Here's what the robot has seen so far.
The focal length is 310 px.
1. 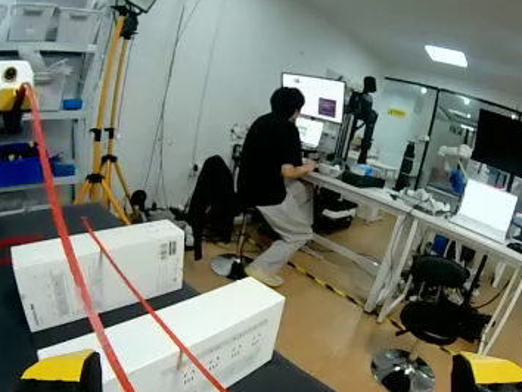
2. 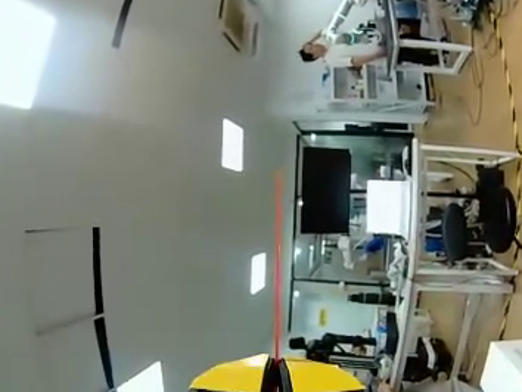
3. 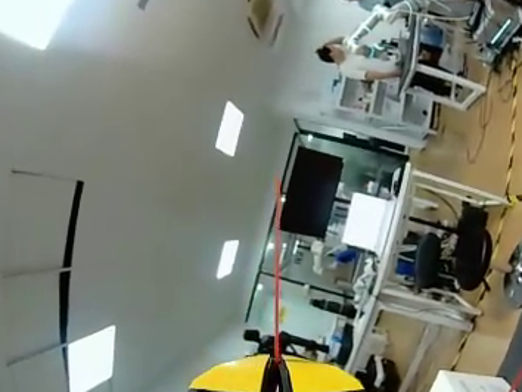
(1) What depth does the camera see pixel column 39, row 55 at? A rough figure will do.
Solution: 1.2 meters.
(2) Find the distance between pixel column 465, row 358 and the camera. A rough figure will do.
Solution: 1.5 meters.
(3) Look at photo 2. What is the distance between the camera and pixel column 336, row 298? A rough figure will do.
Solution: 5.7 meters.
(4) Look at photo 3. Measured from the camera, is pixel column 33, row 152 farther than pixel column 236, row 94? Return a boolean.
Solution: False
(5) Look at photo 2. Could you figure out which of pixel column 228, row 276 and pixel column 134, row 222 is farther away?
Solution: Pixel column 228, row 276.
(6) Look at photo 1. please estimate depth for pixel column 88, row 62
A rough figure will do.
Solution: 1.9 meters.
